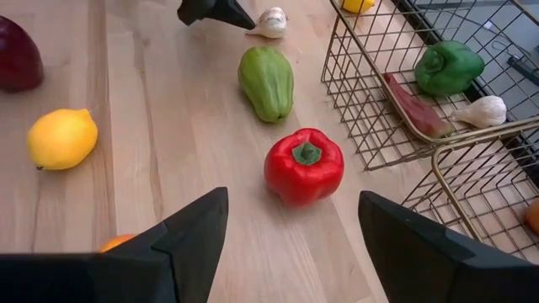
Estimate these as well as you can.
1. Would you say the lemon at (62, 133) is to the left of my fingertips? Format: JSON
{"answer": true}
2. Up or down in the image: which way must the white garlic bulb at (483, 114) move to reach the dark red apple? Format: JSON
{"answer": "up"}
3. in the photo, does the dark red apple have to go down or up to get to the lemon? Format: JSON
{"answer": "down"}
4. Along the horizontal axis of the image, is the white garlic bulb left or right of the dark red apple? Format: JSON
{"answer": "right"}
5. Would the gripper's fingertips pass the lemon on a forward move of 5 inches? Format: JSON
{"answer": false}
